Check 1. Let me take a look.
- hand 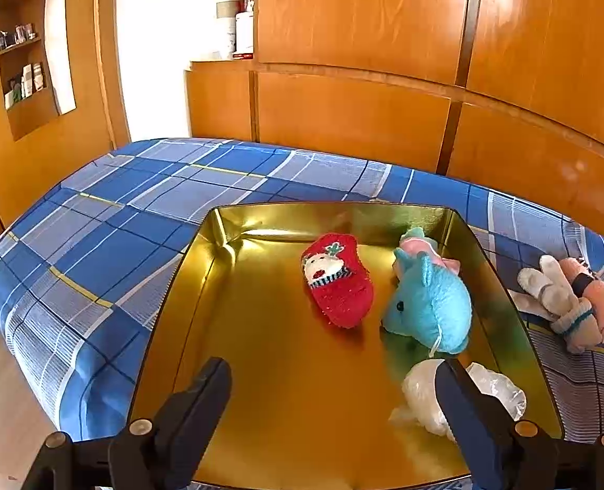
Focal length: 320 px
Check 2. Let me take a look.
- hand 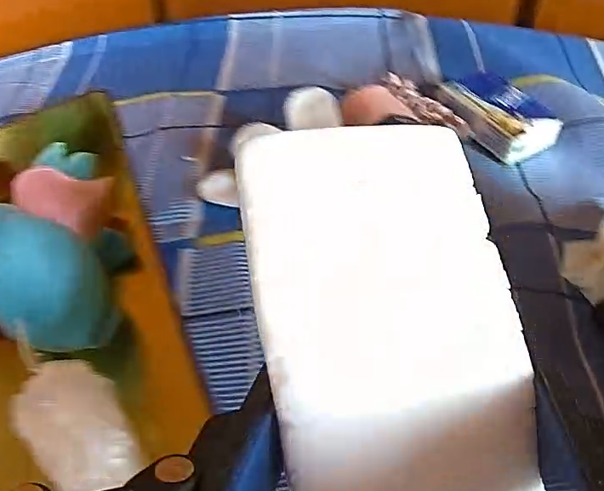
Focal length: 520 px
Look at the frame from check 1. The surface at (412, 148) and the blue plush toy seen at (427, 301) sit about 38.2 cm from each other.
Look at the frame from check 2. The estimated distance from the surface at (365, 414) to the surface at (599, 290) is 19.4 cm.
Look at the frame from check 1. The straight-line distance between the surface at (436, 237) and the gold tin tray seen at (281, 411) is 25.4 cm.
